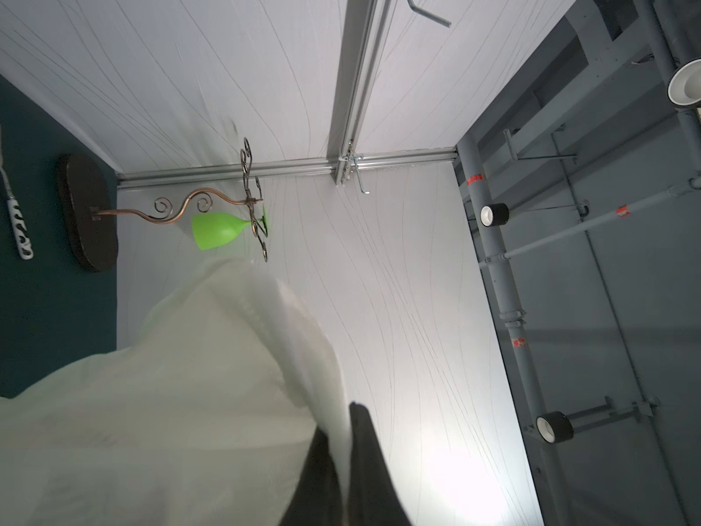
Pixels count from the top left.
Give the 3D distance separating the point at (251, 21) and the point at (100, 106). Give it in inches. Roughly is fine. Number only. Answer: 14
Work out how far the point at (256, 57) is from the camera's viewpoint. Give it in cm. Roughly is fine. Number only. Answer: 51
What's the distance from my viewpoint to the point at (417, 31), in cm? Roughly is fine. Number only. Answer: 50
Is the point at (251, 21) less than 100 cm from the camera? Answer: yes
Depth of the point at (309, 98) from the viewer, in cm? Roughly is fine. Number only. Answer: 62
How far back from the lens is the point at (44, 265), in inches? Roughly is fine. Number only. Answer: 18
